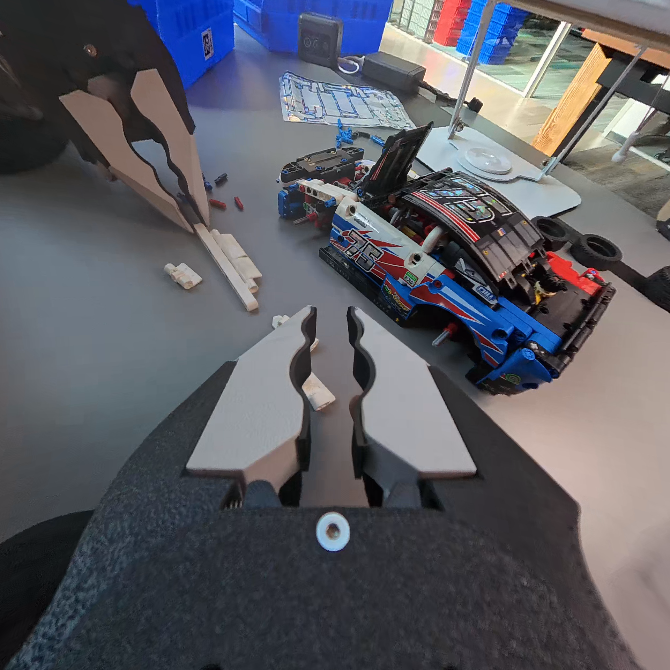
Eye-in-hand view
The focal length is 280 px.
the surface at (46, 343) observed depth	0.170 meters.
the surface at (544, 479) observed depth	0.061 meters.
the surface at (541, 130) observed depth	2.004 meters.
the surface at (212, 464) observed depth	0.064 meters.
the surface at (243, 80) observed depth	0.442 meters.
